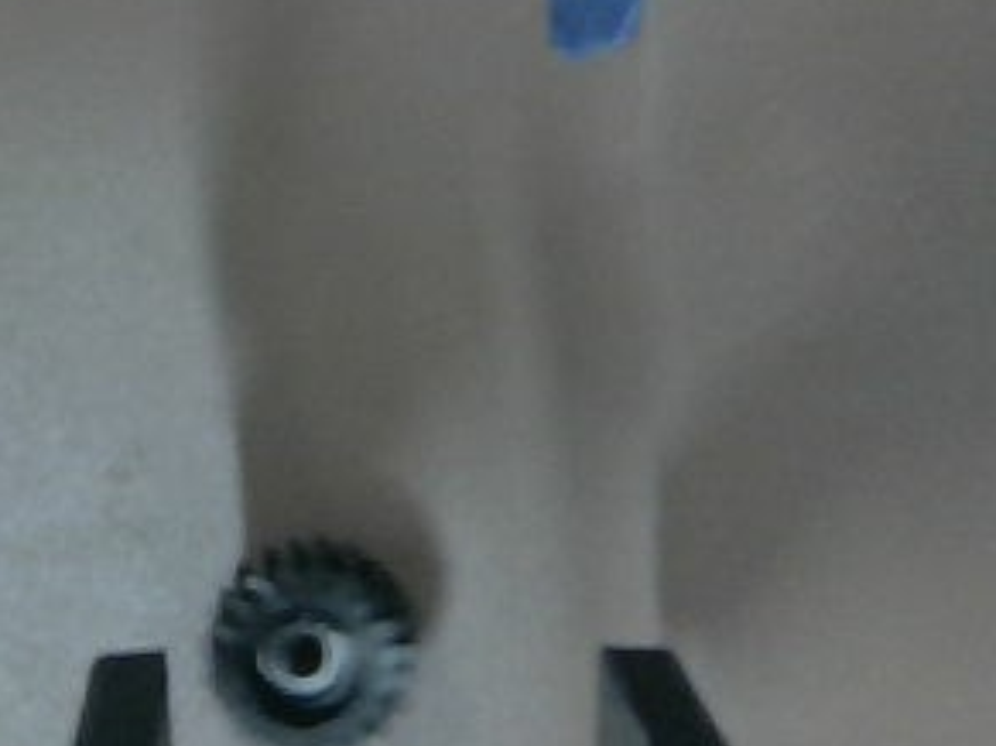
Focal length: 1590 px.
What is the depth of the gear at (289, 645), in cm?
17.6
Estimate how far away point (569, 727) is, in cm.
17.6
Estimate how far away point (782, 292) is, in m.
0.163
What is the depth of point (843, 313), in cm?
16.3
